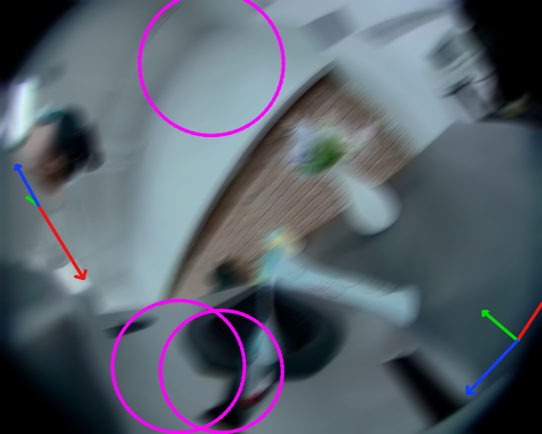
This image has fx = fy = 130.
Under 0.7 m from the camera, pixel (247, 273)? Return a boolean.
False
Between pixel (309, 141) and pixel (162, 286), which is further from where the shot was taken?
Pixel (162, 286)
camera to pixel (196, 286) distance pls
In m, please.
1.516 m
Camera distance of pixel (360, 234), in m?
0.322 m
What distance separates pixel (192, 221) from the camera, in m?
1.044 m
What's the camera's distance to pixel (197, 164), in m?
0.890 m
